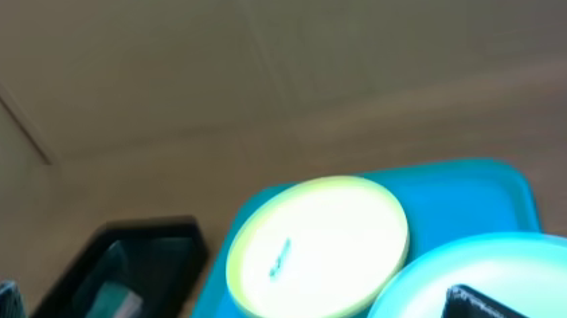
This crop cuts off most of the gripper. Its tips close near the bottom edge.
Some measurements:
- Euclidean distance to the tray at x=466, y=197 from fingertips: 15.1 in
